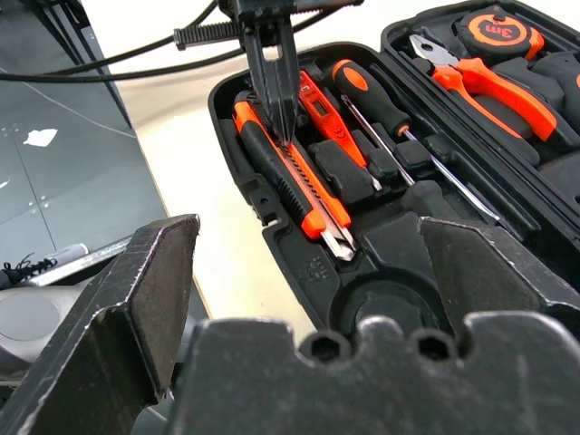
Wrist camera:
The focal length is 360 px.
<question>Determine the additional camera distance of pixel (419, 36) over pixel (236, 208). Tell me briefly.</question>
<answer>About 2.2 inches further away.</answer>
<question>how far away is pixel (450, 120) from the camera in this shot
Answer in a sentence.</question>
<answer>It's 9.3 inches away.</answer>
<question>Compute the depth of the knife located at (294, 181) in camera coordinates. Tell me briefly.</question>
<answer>8.4 inches or so.</answer>
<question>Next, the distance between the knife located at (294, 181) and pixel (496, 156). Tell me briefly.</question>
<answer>Around 4.9 inches, point to point.</answer>
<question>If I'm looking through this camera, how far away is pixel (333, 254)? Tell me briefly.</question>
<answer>About 7.7 inches from the camera.</answer>
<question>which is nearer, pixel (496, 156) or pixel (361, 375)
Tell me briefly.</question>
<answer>pixel (361, 375)</answer>
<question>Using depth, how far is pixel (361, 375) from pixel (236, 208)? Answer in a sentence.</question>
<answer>The distance is about 7.8 inches.</answer>
